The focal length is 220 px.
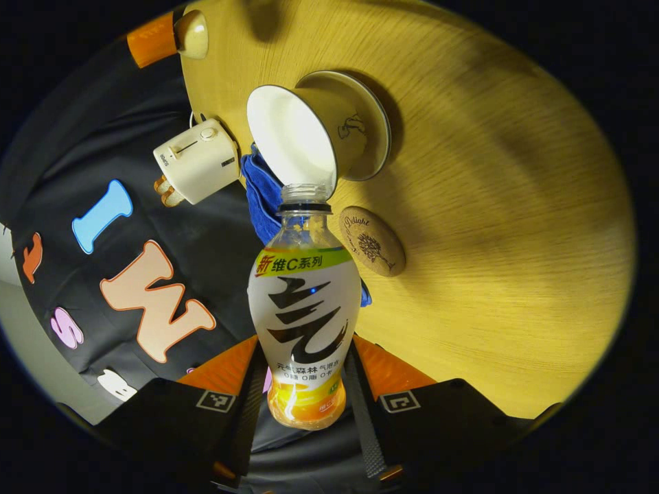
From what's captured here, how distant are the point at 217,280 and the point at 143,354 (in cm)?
43.3

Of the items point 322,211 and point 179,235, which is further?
point 179,235

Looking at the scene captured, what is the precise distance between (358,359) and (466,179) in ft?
0.42

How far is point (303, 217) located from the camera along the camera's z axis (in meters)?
0.10

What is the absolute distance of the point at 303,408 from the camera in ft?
0.34

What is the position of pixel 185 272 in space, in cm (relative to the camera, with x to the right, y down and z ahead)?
(-43.3, 8.5, 55.7)

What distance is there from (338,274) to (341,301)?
0.01 meters

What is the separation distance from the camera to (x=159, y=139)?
48.2cm

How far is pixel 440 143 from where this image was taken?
10.1cm

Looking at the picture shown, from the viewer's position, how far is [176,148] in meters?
0.29

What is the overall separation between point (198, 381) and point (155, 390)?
23mm

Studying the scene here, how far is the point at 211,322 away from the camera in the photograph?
0.58m

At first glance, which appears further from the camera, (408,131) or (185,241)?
(185,241)

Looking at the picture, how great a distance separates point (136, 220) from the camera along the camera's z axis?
487 millimetres

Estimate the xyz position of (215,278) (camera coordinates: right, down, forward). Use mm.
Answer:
(-346, 111, 599)

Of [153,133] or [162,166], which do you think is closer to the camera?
[162,166]

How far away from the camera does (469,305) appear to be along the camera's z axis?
16.4 cm
